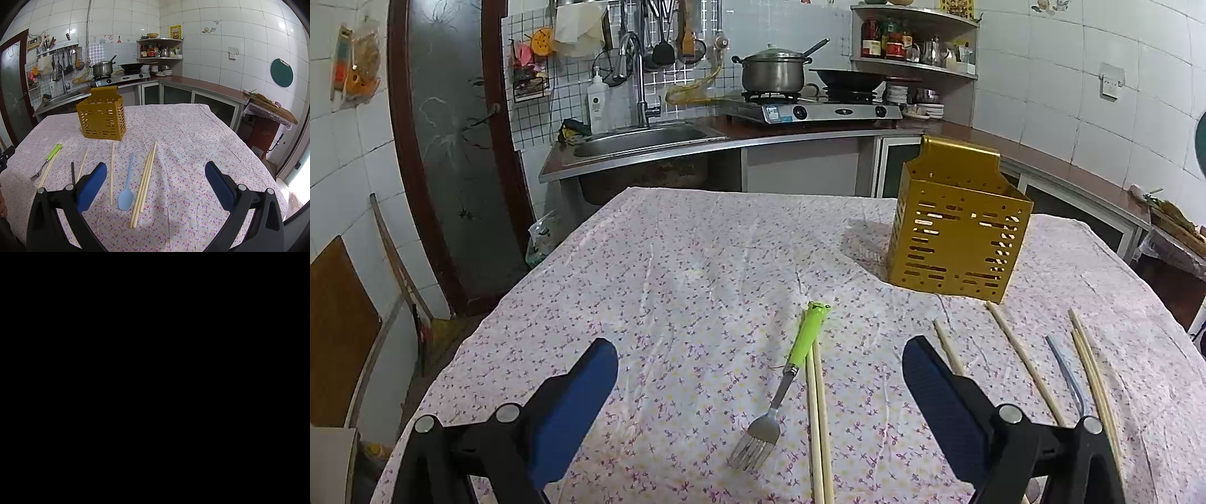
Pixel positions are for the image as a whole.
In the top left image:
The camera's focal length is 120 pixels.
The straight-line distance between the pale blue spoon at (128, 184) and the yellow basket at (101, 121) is 22 cm.
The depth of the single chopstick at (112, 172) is 27 cm.
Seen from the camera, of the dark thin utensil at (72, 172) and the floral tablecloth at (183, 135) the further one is the floral tablecloth.
